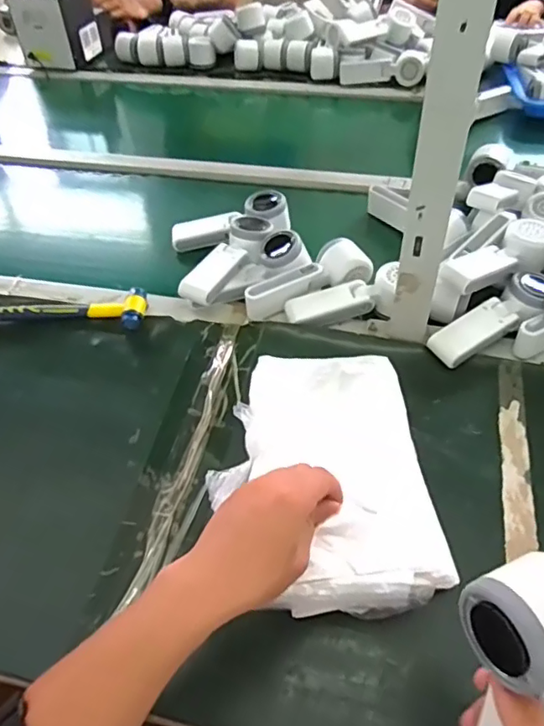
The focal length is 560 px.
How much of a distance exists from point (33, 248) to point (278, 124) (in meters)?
1.074

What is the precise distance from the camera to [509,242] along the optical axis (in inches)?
26.14

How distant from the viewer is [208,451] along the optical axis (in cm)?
56.2

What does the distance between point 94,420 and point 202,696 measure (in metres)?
0.304

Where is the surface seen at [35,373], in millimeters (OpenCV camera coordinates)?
(-272, 12, 648)

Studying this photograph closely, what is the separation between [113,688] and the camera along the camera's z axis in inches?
12.90

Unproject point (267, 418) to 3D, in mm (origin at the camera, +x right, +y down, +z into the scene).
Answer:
(-4, 53, 527)

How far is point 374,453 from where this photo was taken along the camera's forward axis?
0.512 meters

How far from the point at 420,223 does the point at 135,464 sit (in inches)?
14.42

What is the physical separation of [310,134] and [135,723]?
217.7 cm

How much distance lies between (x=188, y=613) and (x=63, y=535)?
0.284 m

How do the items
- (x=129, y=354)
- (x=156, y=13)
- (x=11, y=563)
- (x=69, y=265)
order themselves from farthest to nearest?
(x=69, y=265) → (x=156, y=13) → (x=129, y=354) → (x=11, y=563)

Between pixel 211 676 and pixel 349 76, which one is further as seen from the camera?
pixel 349 76

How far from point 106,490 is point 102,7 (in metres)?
1.231

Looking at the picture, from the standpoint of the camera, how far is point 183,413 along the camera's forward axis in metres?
0.599

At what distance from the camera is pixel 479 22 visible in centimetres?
39.6

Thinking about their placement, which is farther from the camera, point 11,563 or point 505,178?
point 505,178

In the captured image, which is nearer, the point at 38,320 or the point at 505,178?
the point at 38,320

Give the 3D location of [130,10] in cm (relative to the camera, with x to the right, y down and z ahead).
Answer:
(-34.9, -87.0, 137.5)

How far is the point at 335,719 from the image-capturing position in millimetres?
408

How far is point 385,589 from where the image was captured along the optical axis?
0.428 metres

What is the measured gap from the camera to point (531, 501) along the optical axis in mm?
512

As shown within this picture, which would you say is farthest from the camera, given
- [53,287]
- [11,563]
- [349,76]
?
[349,76]
